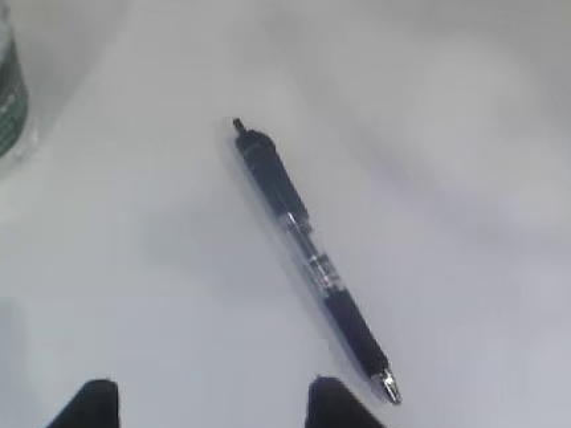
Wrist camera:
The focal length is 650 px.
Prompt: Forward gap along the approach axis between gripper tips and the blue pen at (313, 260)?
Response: 169 mm from the fingertips.

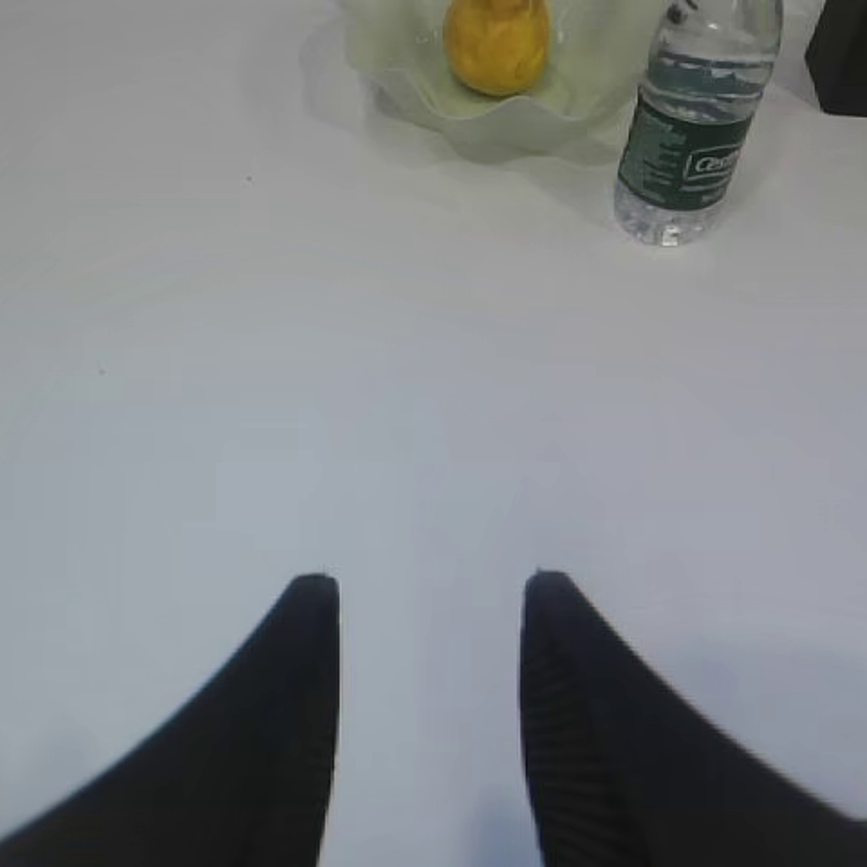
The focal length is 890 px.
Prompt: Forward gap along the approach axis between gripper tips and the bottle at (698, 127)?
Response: 358 mm from the fingertips.

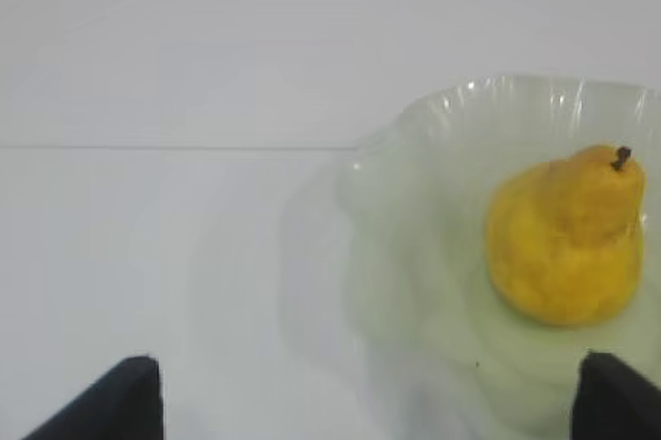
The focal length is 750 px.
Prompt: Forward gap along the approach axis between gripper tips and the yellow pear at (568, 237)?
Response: 180 mm from the fingertips.

